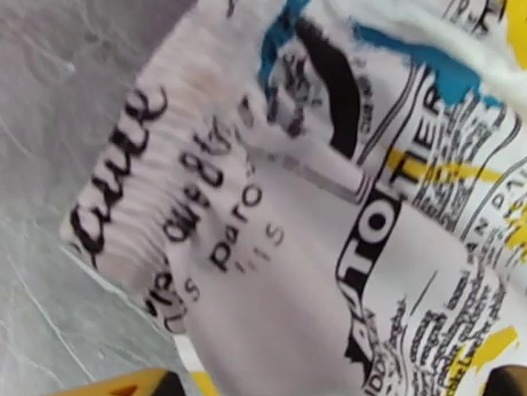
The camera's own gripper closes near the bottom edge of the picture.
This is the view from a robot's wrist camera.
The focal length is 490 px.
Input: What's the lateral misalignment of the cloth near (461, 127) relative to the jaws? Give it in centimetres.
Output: right 4 cm
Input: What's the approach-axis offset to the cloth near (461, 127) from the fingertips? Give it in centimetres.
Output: 9 cm
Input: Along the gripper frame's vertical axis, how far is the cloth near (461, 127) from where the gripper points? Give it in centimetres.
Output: up 2 cm
